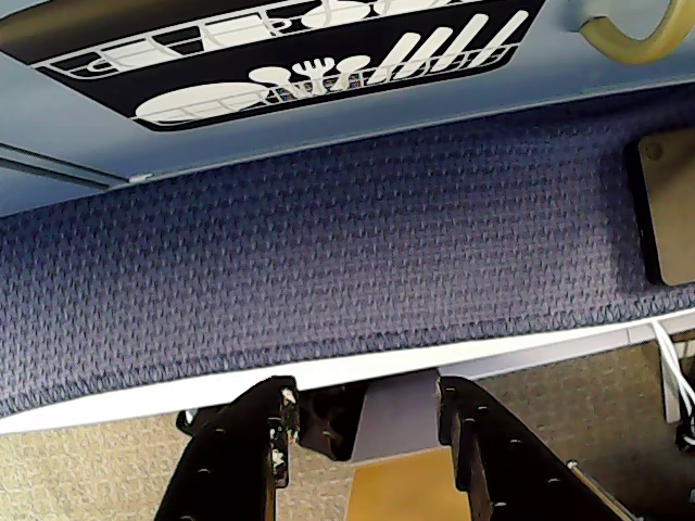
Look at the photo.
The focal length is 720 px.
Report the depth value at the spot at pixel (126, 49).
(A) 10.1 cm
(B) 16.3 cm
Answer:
B
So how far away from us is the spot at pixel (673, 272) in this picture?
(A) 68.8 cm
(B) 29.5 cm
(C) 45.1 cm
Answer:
B
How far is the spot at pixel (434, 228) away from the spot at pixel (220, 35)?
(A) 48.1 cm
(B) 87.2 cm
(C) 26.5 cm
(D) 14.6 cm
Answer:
D
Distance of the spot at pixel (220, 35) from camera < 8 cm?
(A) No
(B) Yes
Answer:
A
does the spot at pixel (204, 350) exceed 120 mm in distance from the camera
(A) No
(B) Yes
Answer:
B
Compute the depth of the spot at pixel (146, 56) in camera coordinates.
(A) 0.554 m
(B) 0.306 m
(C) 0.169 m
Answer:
C
